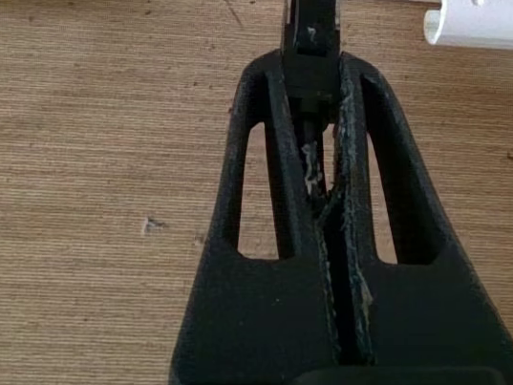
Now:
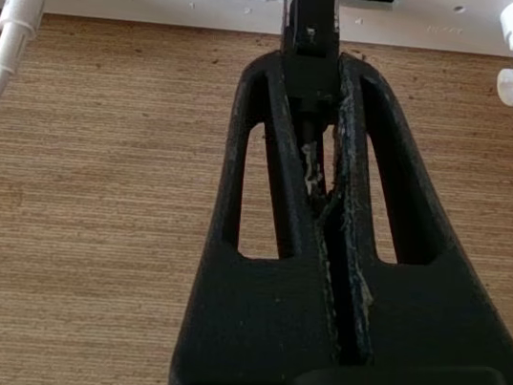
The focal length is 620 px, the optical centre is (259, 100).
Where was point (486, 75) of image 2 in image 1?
[419, 20]
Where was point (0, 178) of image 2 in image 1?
out of view
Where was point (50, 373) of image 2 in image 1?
out of view
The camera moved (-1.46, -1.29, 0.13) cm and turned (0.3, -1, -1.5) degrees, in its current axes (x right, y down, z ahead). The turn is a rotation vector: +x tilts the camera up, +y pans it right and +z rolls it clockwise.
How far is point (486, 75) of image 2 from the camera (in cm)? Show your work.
In image 1: (419, 20)
Lens distortion: small
Without the rotation = (419, 20) rotated by (-0.3, 1, 1.5) degrees = (432, 27)
Disparity in x = 432 - 486 = -54 px
Pixels from centre = 432 - 259 = 173 px
Depth = (focal length × move right - pixels from centre × move ahead) / disparity = (620 × (-1.46) - 173 × 0.13) / (-54) = (-905.2 - 22.49) / (-54) = -927.69 / (-54) = 17.2 cm
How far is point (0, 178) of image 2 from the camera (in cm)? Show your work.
In image 1: out of view, so can't triangulate
Depth by eye ≈ 14.7 cm
